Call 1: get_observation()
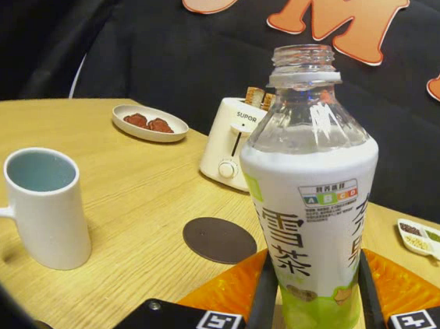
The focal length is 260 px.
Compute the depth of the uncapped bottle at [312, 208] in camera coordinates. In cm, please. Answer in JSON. {"value_cm": 8.1}
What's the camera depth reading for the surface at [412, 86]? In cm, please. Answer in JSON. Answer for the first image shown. {"value_cm": 45.7}
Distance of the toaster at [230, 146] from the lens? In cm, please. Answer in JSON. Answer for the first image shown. {"value_cm": 36.7}
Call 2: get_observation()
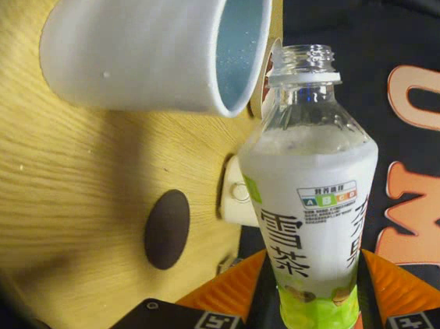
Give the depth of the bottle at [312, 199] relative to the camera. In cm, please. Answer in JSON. {"value_cm": 7.9}
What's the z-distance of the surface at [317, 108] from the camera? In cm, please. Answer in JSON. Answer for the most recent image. {"value_cm": 8.2}
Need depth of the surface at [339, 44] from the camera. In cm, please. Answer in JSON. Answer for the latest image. {"value_cm": 55.4}
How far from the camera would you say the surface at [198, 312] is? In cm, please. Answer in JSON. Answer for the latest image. {"value_cm": 8.2}
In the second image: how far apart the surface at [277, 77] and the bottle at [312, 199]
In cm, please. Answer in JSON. {"value_cm": 5.1}
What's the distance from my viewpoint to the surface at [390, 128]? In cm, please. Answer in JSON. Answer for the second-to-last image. {"value_cm": 50.8}
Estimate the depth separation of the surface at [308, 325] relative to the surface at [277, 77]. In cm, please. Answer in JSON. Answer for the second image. {"value_cm": 3.3}
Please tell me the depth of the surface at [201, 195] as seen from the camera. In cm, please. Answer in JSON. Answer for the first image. {"value_cm": 35.5}
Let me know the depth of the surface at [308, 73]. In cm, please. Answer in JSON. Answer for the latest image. {"value_cm": 7.8}
